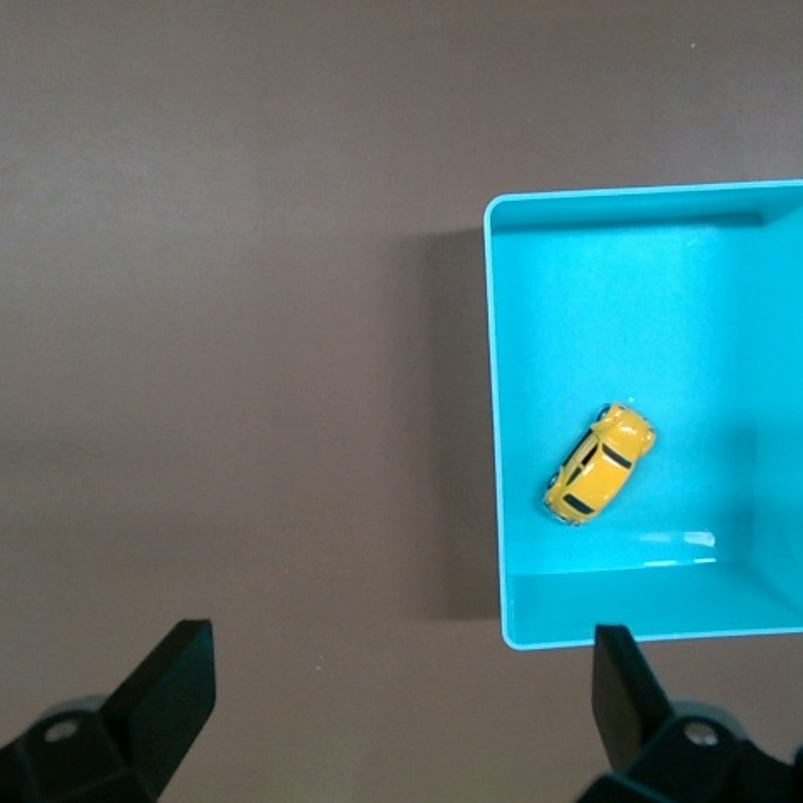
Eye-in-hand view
Query: How far past the fingertips, in the pointing direction, is the yellow beetle car at (599, 467), in millimetres?
Result: 351 mm
Query: What is the current distance between the fingertips and the turquoise bin at (688, 305), in millimetres?
Result: 444 mm
Query: What's the left-right separation from the fingertips to the yellow beetle car at (599, 467), in millimetres?
Result: Right by 132 mm
